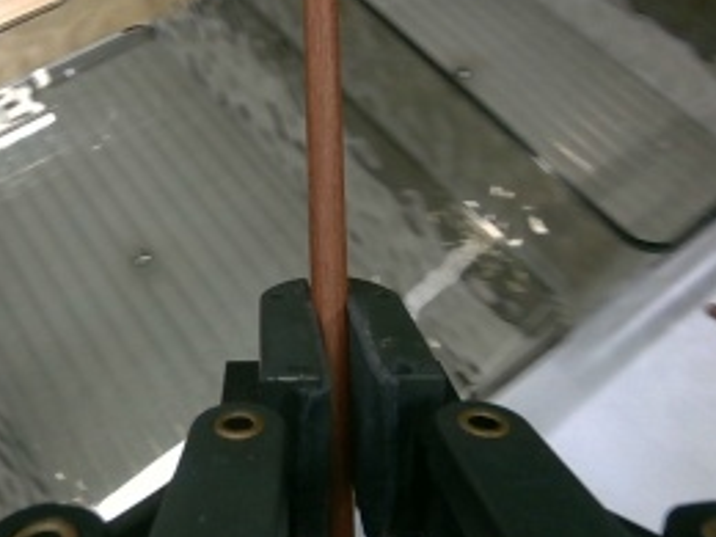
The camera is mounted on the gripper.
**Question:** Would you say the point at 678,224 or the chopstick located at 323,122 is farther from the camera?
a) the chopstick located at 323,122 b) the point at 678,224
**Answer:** b) the point at 678,224

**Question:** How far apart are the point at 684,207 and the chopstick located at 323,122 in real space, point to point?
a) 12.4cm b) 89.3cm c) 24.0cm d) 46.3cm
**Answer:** c) 24.0cm

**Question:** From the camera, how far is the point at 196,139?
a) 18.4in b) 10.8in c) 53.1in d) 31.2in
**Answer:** b) 10.8in

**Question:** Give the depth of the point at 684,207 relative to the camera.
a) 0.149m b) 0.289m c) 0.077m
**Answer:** b) 0.289m

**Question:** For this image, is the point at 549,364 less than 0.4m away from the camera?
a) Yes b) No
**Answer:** a) Yes

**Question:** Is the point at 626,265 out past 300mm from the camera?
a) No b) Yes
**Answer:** a) No

